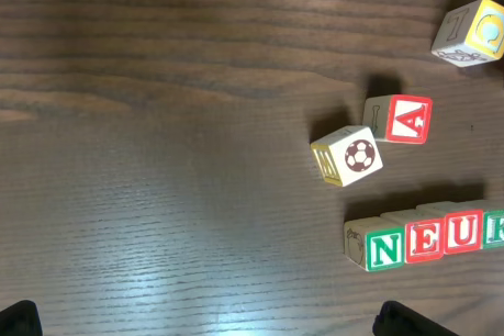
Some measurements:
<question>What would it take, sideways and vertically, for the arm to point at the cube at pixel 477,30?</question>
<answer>Right: 17.6 cm; up: 6.8 cm.</answer>
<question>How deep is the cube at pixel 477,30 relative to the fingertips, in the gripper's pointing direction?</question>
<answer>18.0 cm.</answer>
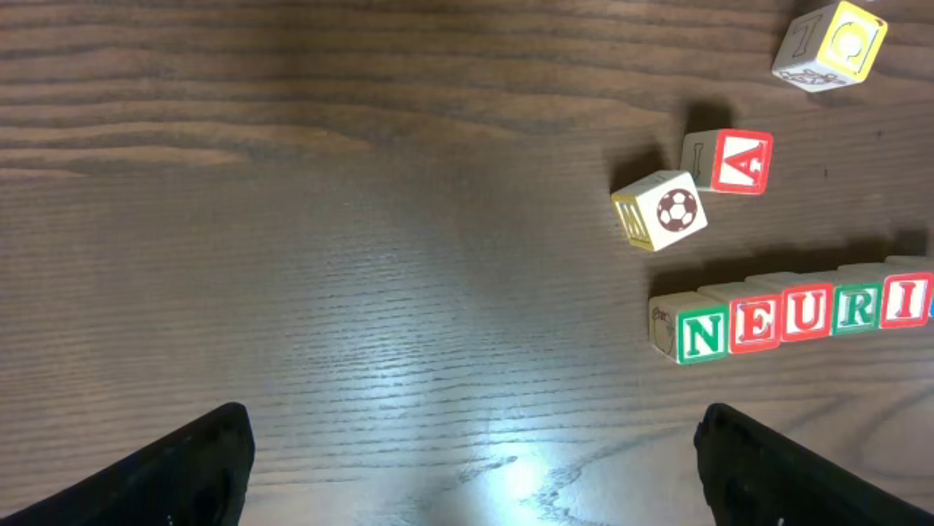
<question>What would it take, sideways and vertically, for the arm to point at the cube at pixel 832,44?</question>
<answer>Right: 17.6 cm; up: 6.8 cm.</answer>
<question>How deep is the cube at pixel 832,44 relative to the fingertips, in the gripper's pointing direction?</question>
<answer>18.0 cm.</answer>
